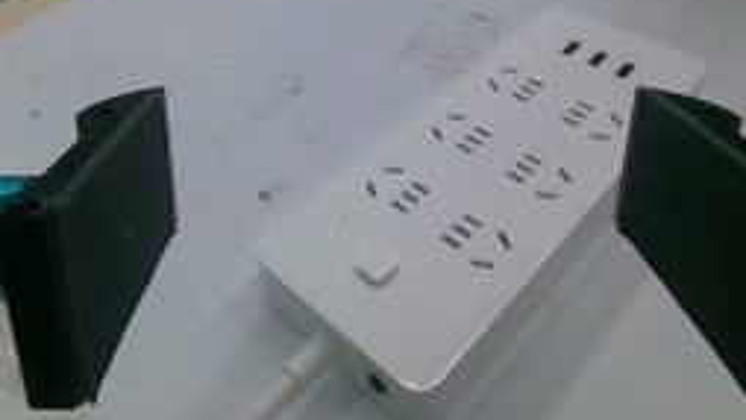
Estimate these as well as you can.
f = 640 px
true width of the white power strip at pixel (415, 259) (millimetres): 87
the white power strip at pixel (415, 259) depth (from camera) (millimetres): 232
